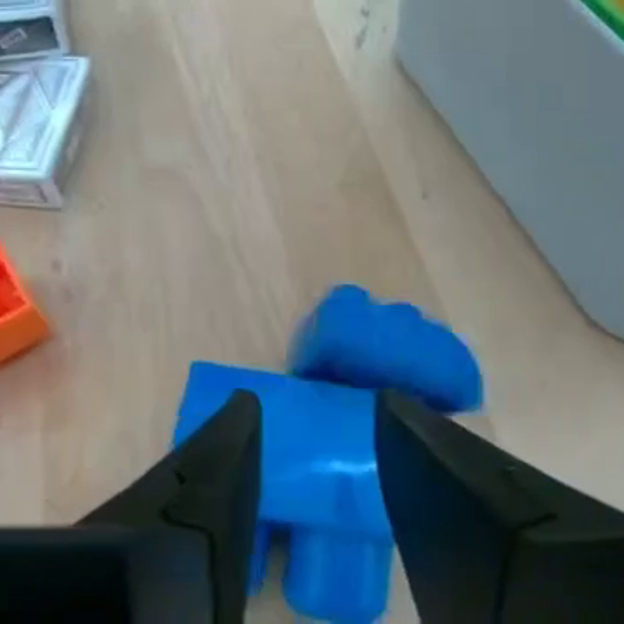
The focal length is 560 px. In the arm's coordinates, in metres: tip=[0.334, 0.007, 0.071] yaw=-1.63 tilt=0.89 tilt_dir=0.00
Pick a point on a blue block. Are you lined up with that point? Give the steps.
Blue block: pixel (302, 432)
Going straight down, the gripper lands at: (313, 464)
Error right in the picture: about -0.002 m
Error up in the picture: about 0.008 m
Picture right, in the arm's axes = (cos(yaw), sin(yaw)) = (cos(-1.63), sin(-1.63)) = (-0.059, -0.998)
Picture up, in the arm's axes = (-sin(yaw), cos(yaw)) = (0.998, -0.059)
Move = error right * picture right + error up * picture up = -0.002 * (-0.059, -0.998) + 0.008 * (0.998, -0.059) = (0.008, 0.002) m
Target = tip + move = (0.334, 0.007) + (0.008, 0.002) = (0.342, 0.009) m
Length of the move = sqrt(0.008^2 + 0.002^2) = 0.008 m
Lined up (within 0.02 m)? 0.008 < 0.02, so yes
